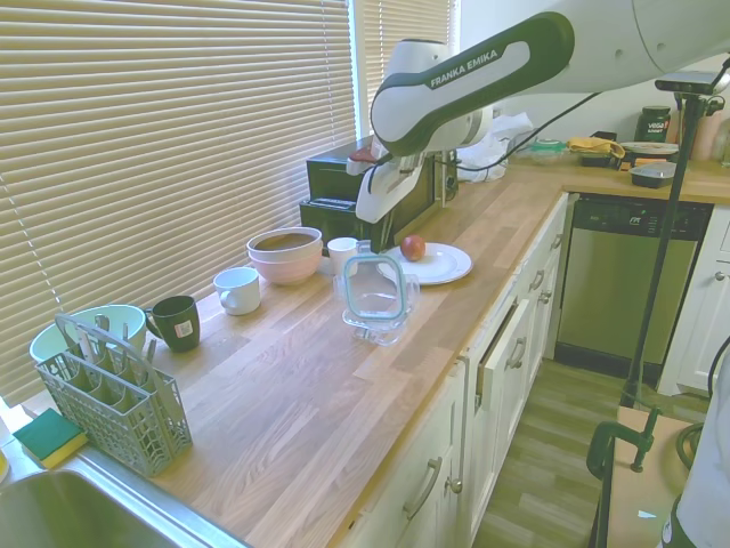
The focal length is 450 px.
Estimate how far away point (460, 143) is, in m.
0.600
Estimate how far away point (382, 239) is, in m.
0.797
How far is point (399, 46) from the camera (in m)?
0.623
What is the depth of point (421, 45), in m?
0.605
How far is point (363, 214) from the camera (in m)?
0.686
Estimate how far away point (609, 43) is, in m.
0.406
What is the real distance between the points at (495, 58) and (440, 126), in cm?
9.4
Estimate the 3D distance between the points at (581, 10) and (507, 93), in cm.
9.0
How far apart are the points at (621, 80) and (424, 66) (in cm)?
26.2
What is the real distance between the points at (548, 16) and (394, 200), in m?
0.364
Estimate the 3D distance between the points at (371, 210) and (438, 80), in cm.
22.9
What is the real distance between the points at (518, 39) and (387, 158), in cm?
27.8
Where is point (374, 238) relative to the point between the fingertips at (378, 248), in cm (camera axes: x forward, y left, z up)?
-2.1, 0.7, 1.7
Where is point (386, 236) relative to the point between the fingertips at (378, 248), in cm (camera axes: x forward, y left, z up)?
-1.9, -1.4, 1.9
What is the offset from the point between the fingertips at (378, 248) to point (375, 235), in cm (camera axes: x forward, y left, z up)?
-2.5, 0.5, 2.1
